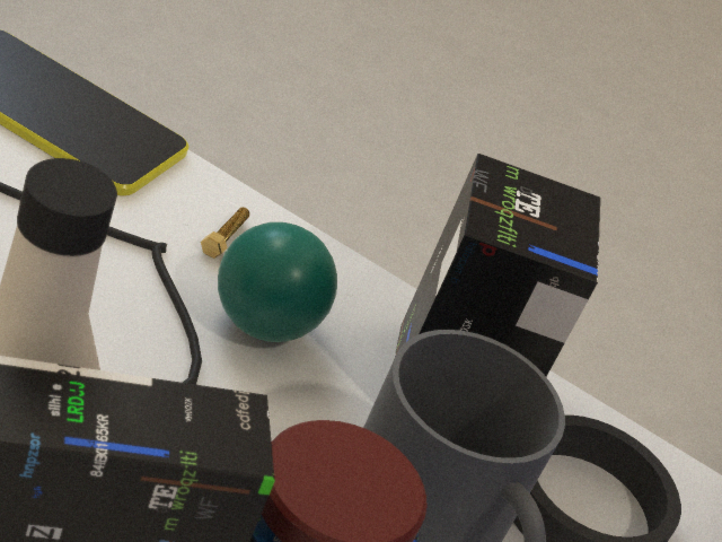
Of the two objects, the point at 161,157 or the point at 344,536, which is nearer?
the point at 344,536

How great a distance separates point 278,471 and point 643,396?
1939 mm

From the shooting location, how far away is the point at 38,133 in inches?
34.32

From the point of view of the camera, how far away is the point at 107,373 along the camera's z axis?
483 mm

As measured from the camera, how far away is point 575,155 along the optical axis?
9.620 feet

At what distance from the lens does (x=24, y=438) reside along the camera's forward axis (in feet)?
1.477

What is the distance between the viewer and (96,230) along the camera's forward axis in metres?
0.479

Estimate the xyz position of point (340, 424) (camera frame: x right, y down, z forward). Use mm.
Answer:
(-8, 59, 566)

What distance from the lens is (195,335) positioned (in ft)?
2.576

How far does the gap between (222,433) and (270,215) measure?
1.401 feet

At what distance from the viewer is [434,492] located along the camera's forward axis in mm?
660

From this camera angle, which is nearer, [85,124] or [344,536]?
[344,536]

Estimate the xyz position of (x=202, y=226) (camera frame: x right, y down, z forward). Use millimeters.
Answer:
(-93, -26, 867)

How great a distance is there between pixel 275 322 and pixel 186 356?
2.02 inches

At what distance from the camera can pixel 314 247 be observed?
780 mm

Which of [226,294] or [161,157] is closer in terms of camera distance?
[226,294]

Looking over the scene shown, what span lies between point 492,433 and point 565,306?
0.238 feet
